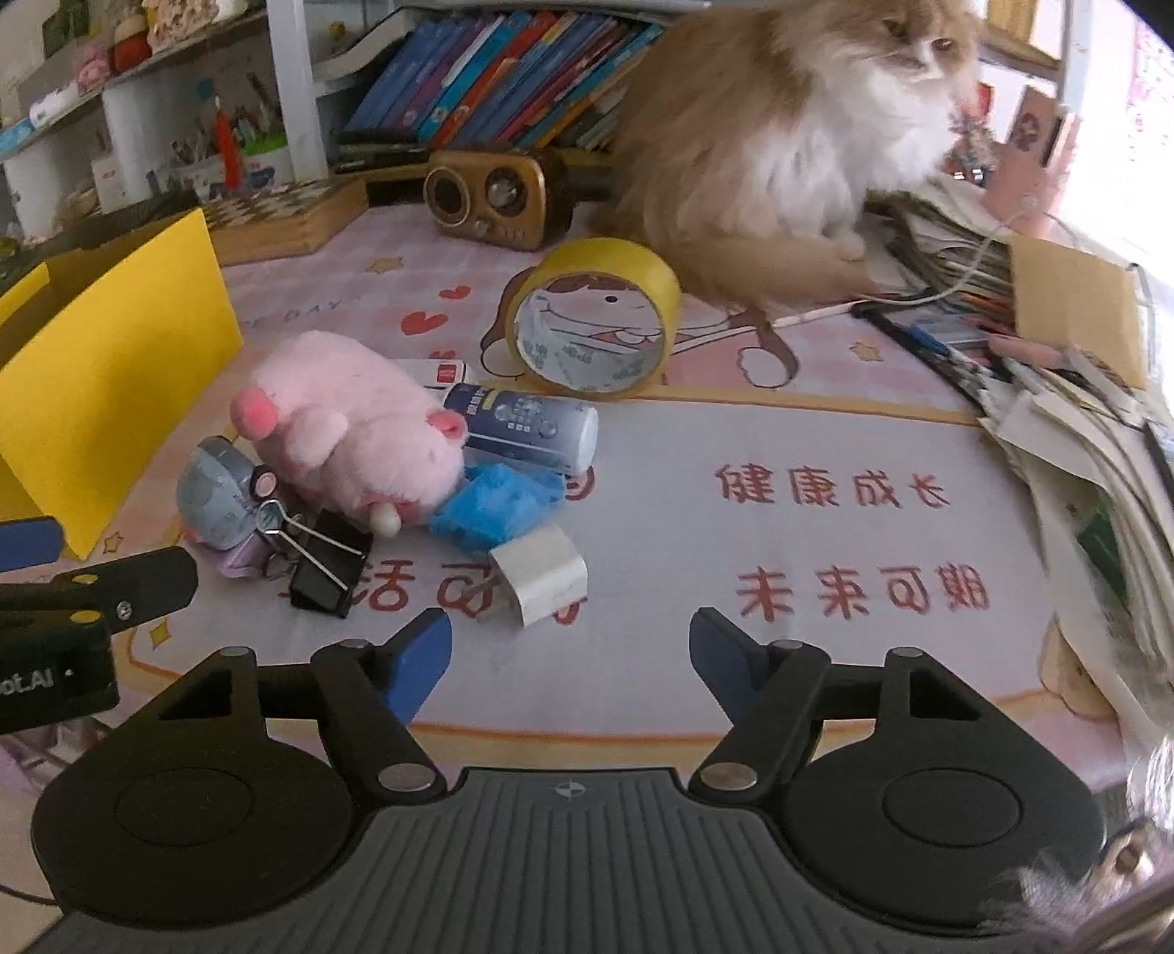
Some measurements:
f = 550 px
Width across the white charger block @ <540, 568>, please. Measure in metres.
0.03 metres
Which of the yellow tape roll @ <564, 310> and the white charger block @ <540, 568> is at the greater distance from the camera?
the yellow tape roll
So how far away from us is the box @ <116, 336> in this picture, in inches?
9 inches
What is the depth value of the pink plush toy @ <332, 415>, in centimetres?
20 centimetres
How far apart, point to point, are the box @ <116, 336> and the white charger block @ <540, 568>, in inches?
11 inches
